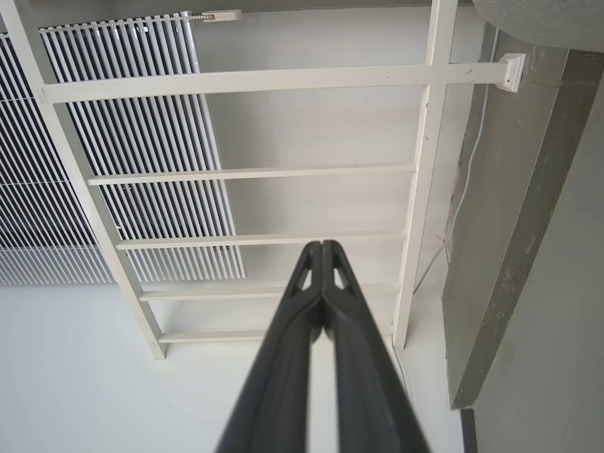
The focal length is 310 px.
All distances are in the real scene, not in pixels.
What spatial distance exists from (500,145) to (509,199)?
0.12 metres

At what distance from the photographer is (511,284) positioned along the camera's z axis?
70.6cm

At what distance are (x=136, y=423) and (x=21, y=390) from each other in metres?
0.46

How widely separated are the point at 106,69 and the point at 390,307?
3.593 ft

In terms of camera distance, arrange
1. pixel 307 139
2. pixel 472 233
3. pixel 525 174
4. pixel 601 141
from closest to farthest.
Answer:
pixel 601 141 → pixel 525 174 → pixel 472 233 → pixel 307 139

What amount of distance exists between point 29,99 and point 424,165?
1037mm

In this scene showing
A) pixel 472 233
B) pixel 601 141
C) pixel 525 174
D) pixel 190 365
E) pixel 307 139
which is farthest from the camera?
pixel 190 365

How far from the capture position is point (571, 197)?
1.824ft

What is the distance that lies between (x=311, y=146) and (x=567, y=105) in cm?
62.2

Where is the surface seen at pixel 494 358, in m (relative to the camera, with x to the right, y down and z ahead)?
(0.546, 0.377, 0.848)

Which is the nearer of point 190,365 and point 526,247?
point 526,247

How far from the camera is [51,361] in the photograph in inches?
44.19

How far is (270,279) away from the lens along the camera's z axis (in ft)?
3.97

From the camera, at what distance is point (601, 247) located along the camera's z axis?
49.7 cm

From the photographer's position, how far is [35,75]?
0.63m

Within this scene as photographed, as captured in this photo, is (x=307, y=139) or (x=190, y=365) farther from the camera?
(x=190, y=365)

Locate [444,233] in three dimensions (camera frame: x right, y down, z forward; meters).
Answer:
(0.490, 0.023, 1.042)

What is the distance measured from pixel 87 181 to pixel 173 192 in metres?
0.20

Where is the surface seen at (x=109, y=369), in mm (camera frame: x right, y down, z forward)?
(-686, 510, 1105)

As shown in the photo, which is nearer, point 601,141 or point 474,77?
point 601,141

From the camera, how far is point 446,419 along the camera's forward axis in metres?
0.99

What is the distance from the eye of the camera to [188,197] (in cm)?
89.1

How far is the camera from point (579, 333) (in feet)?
1.80
